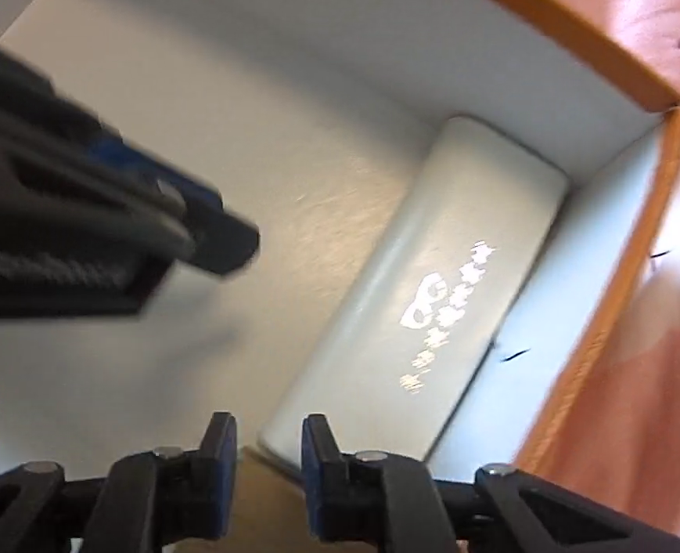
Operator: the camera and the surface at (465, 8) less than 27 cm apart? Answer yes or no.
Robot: yes
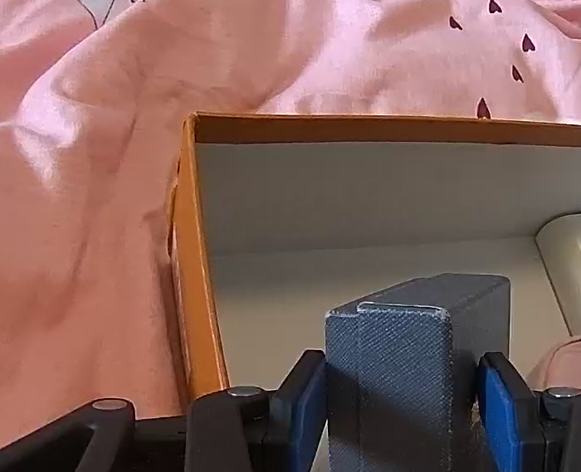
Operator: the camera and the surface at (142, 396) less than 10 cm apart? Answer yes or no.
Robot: no
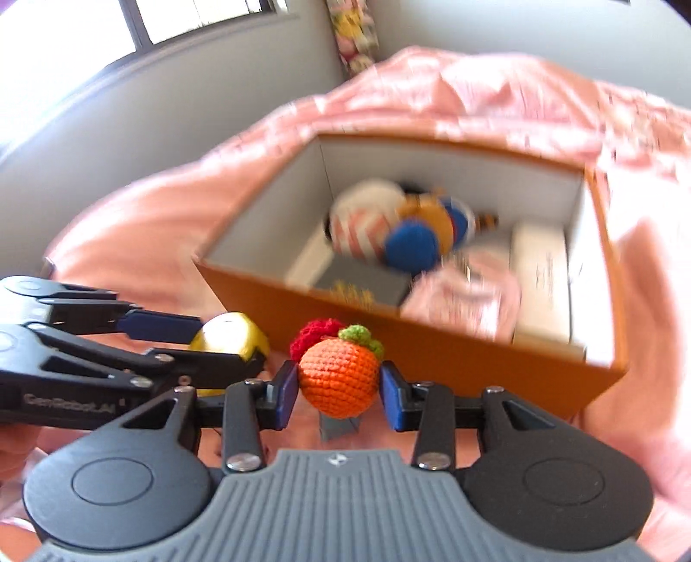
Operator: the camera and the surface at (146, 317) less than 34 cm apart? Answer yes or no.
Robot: yes
